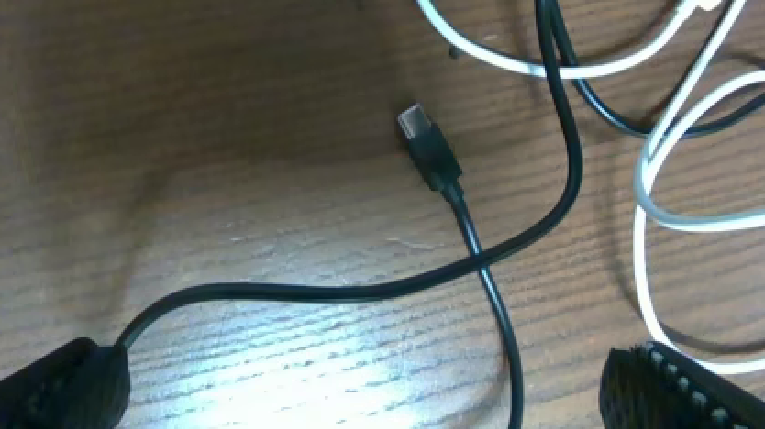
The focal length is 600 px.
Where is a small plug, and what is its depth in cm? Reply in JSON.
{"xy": [432, 154], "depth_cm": 15.9}
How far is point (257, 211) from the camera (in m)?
0.155
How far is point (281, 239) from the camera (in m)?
0.157
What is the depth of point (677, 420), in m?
0.080
